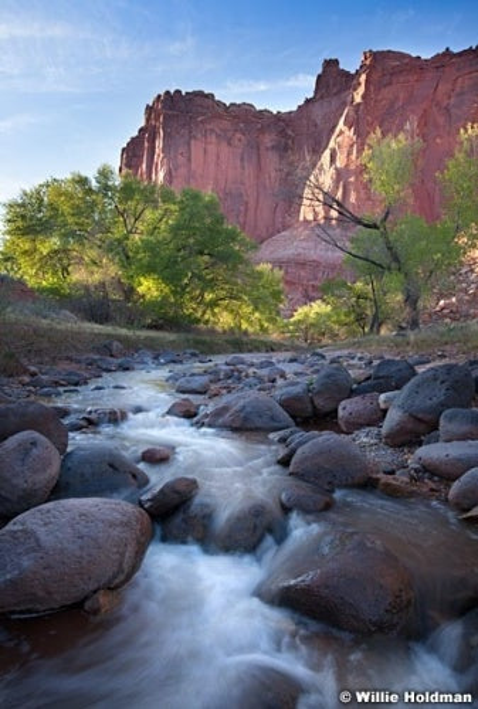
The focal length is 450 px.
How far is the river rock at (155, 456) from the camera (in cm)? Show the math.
Endpoints: (140, 455), (173, 455)
True span ≈ 36.3 cm
Span in pixels = 173 - 140 = 33 px
Depth = focal length · true span / span in pixels = 450 · 36.3 / 33 = 495.0 cm
